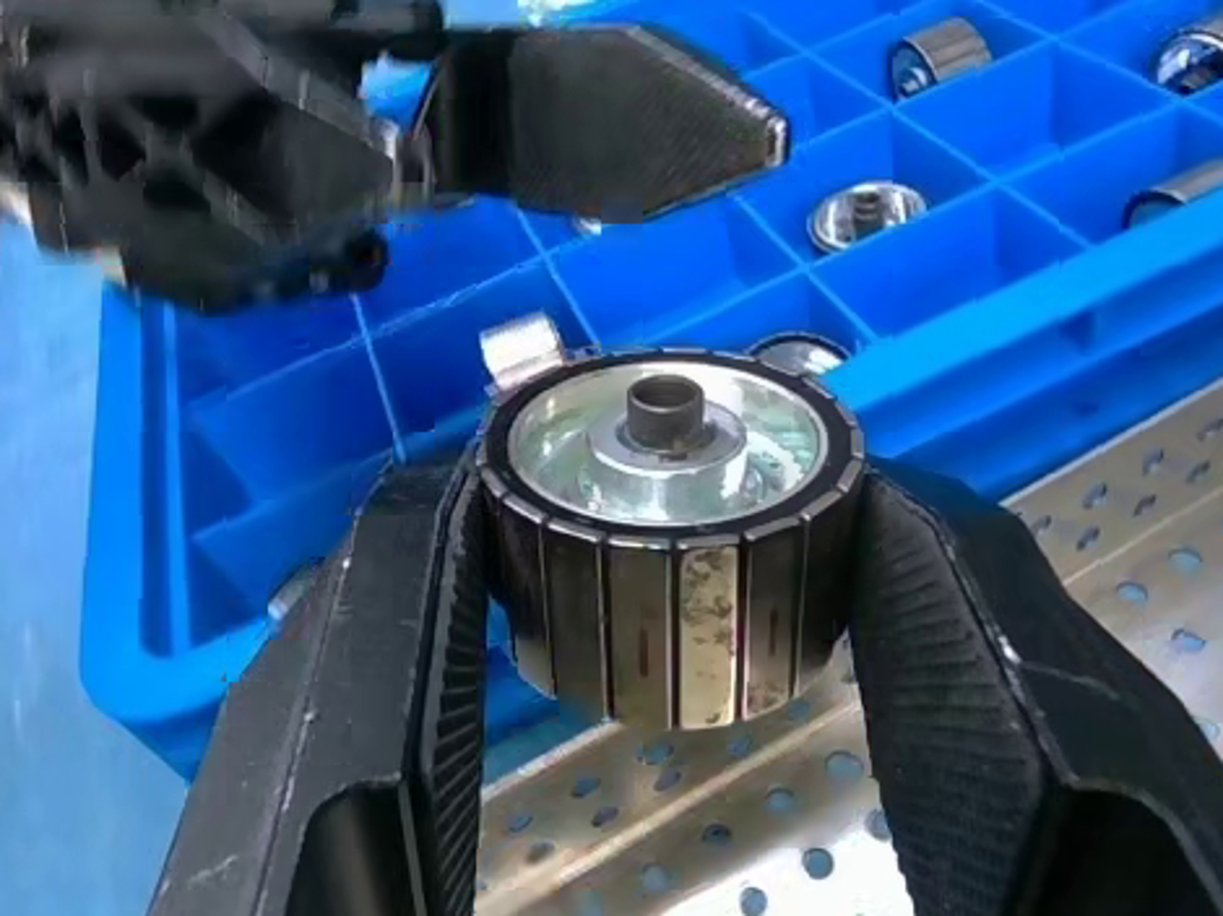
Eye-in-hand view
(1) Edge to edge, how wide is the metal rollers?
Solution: 1.2 inches
